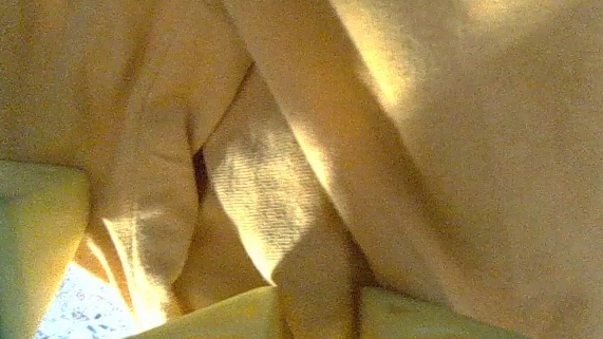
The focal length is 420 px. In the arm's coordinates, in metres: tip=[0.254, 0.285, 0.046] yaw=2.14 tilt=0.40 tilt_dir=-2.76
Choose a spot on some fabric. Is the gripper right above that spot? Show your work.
Fabric: at (320, 97)
Going straight down, the gripper lands at: (320, 307)
Error right in the picture ≈ 0.000 m
Error up in the picture ≈ 0.046 m
Picture right, in the arm's axes = (cos(yaw), sin(yaw)) = (cos(2.14), sin(2.14)) = (-0.539, 0.842)
Picture up, in the arm's axes = (-sin(yaw), cos(yaw)) = (-0.842, -0.539)
Move = error right × picture right + error up × picture up = 0.000 × (-0.539, 0.842) + 0.046 × (-0.842, -0.539) = (-0.039, -0.025) m
Target = tip + move = (0.254, 0.285) + (-0.039, -0.025) = (0.215, 0.260) m
Length of the move = √((-0.039)² + (-0.025)²) = 0.046 m
Lined up (within 0.02 m)? 0.046 ≥ 0.02, so no
